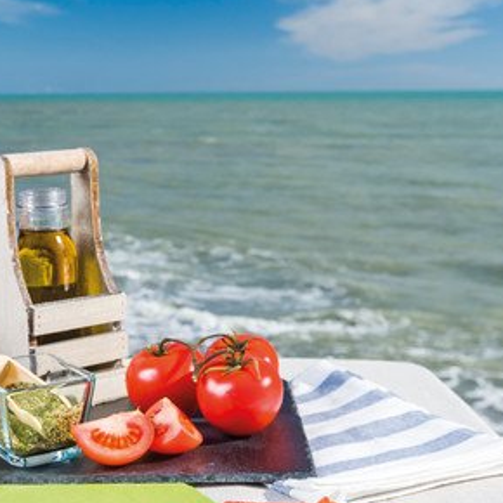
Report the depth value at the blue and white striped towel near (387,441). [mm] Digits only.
1036
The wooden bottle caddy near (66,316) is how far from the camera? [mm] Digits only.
1170
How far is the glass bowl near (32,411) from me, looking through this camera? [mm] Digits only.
1011
